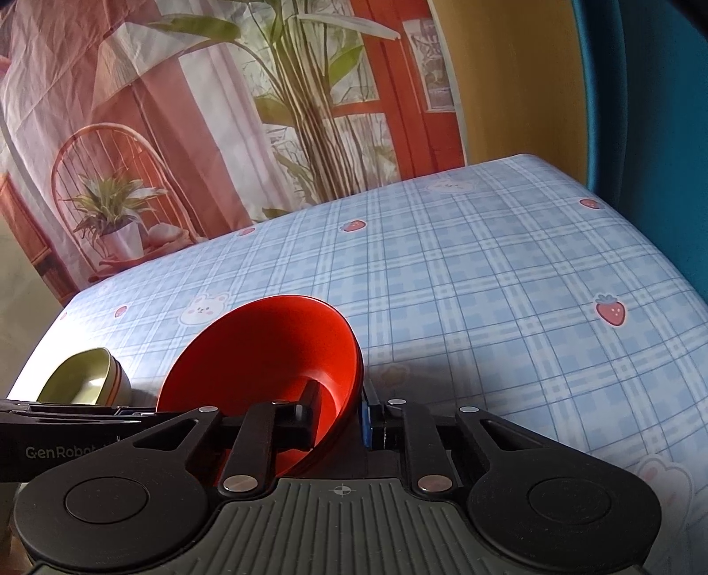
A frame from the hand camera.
Could you figure out which of the point at x=244, y=131 and the point at x=132, y=444 is farther away?
=> the point at x=244, y=131
Could you figure out which of the point at x=169, y=182 and the point at x=504, y=378 is farther away?
=> the point at x=169, y=182
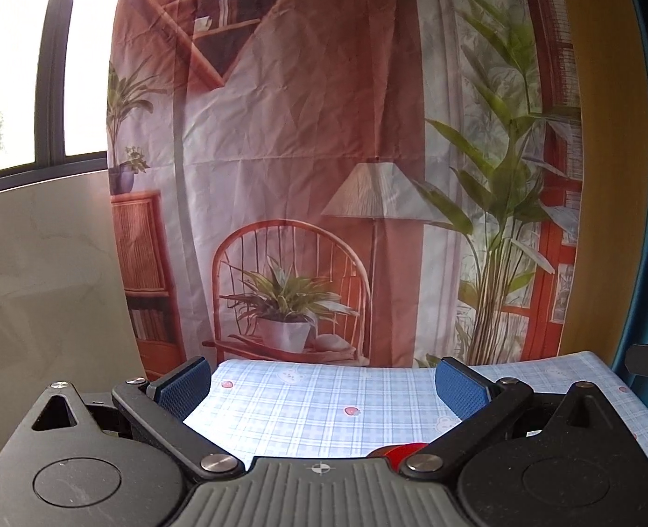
Could you figure out which of the point at x=168, y=240 and the point at x=364, y=95 is farther away?
=> the point at x=168, y=240
Could you figure out which of the point at x=184, y=207 and the point at x=421, y=385 is farther away?
=> the point at x=184, y=207
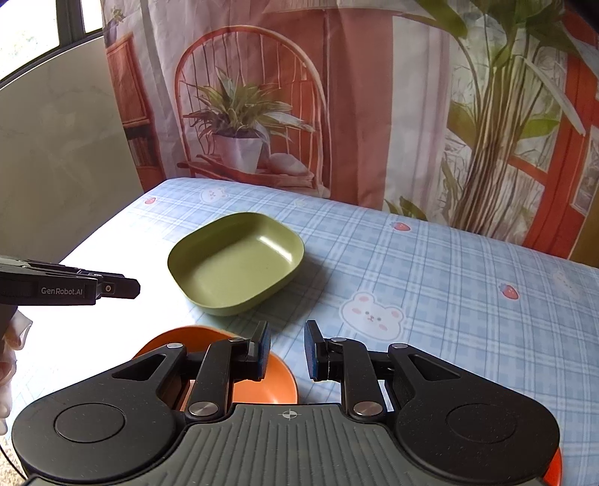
Could you figure out which of the point at x=158, y=55 and the point at x=442, y=201 is farther away?
=> the point at x=158, y=55
Could you figure out which of the point at x=71, y=259 and the point at x=246, y=261 is farther away?
=> the point at x=71, y=259
